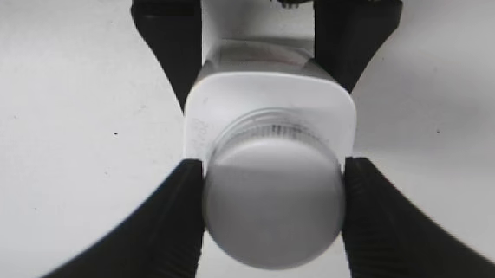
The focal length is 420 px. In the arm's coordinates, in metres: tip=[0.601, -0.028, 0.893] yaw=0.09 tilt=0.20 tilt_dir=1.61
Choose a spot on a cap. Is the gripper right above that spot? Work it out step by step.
Cap: pixel (273, 214)
Spot straight below the gripper: (275, 191)
Offset right in the picture ≈ 0.000 m
Offset up in the picture ≈ -0.003 m
Picture right, in the arm's axes = (cos(yaw), sin(yaw)) = (cos(0.09), sin(0.09)) = (0.996, 0.090)
Picture up, in the arm's axes = (-sin(yaw), cos(yaw)) = (-0.090, 0.996)
Move = offset right × picture right + offset up × picture up = 0.000 × (0.996, 0.090) + (-0.003) × (-0.090, 0.996) = (0.000, -0.003) m
Target = tip + move = (0.601, -0.028) + (0.000, -0.003) = (0.601, -0.031) m
Length of the move = √(0.000² + (-0.003)²) = 0.003 m
Lined up (within 0.02 m)? 0.003 < 0.02, so yes
